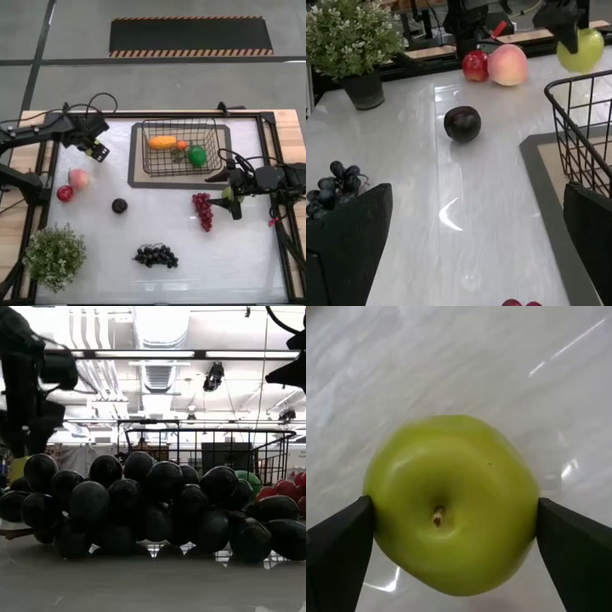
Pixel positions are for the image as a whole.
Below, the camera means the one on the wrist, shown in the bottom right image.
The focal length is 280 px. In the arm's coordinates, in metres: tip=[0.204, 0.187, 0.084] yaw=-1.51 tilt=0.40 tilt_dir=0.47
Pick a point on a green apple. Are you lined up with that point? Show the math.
Green apple: at (451, 503)
Going straight down, the gripper lands at: (455, 509)
Offset right in the image: about -0.001 m
Offset up in the image: about 0.003 m
Image right, in the arm's axes = (cos(yaw), sin(yaw)) = (cos(-1.51), sin(-1.51)) = (0.061, -0.998)
Image up, in the arm's axes = (-sin(yaw), cos(yaw)) = (0.998, 0.061)
Move = offset right * image right + offset up * image up = -0.001 * (0.061, -0.998) + 0.003 * (0.998, 0.061) = (0.003, 0.001) m
New position = tip + move = (0.204, 0.187) + (0.003, 0.001) = (0.207, 0.188) m
Distance to move = sqrt(0.003^2 + 0.001^2) = 0.003 m
Lined up (within 0.02 m)? 0.003 < 0.02, so yes
